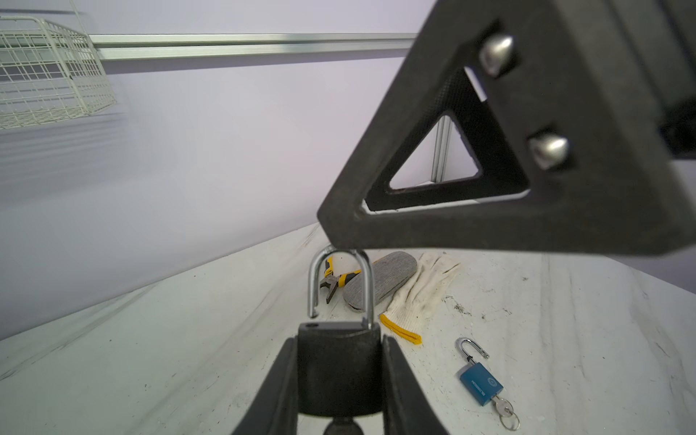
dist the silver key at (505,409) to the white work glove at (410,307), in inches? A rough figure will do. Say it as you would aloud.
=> six inches
